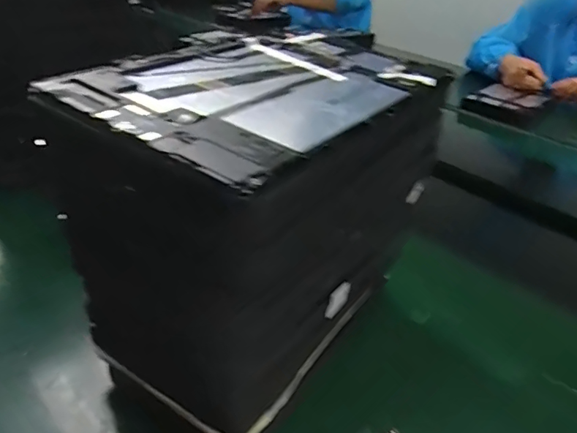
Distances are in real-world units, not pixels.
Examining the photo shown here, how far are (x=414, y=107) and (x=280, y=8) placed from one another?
1569 mm

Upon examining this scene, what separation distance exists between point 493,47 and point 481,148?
0.271 metres

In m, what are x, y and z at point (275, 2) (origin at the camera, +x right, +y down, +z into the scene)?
(-0.046, -0.757, 1.689)

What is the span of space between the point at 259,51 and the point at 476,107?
0.879 metres

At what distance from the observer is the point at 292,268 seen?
11.31 inches

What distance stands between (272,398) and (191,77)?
217 millimetres

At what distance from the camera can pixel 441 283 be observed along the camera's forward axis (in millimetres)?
593

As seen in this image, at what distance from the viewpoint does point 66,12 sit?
0.646m

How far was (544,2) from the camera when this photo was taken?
127.0 cm

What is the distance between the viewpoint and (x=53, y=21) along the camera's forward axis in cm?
64.5

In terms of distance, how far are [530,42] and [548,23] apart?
0.061 meters

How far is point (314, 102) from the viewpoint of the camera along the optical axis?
0.923 ft

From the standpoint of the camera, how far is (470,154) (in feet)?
4.489

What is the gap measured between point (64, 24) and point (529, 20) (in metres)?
1.192

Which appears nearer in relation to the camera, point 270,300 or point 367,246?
point 270,300

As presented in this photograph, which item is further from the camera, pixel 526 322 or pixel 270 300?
pixel 526 322

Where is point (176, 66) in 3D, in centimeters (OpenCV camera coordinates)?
(-7.0, -9.4, 29.9)

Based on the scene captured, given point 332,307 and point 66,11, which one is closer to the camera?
point 332,307

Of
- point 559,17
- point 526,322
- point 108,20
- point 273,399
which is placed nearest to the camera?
point 273,399

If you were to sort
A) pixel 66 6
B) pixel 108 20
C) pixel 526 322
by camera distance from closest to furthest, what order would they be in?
pixel 526 322, pixel 66 6, pixel 108 20

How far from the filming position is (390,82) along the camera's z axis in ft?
1.047

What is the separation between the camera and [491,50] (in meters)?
1.289

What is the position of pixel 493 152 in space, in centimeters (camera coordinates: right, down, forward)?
(57.8, -18.0, 134.2)
